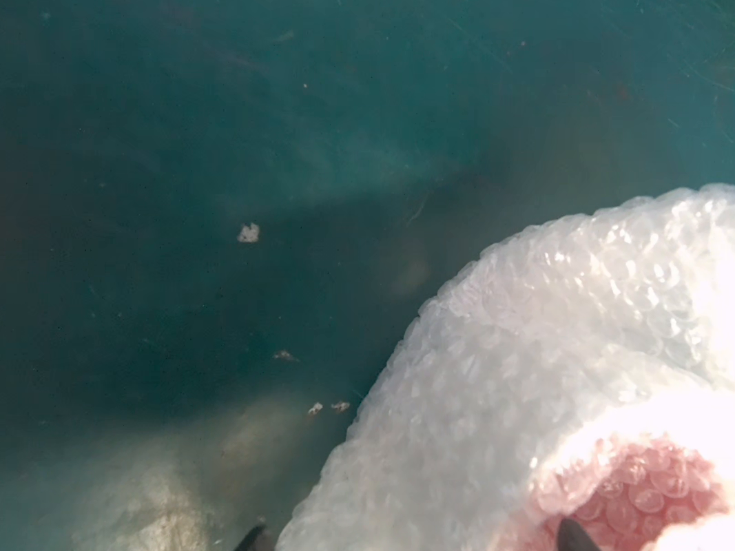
the spot at 364,204 camera distance	158 mm
estimated depth of the spot at 282,57	144 mm
camera depth of the spot at 423,215	165 mm
distance camera to the spot at 53,390	140 mm
the spot at 76,82 camera depth	131 mm
the spot at 364,204 to the spot at 282,57 straight line	50 mm
